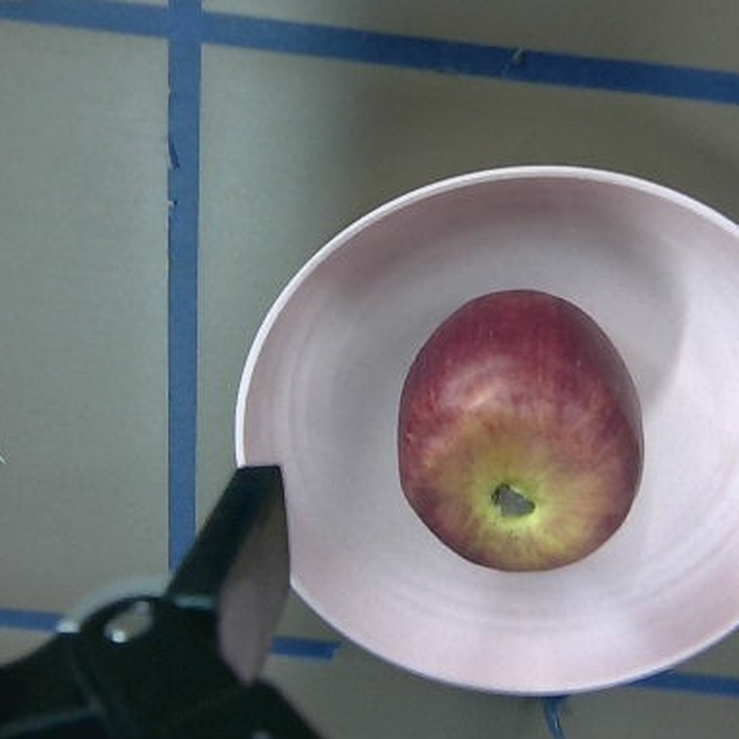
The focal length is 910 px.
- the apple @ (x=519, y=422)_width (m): 0.066
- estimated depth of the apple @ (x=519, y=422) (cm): 23.6
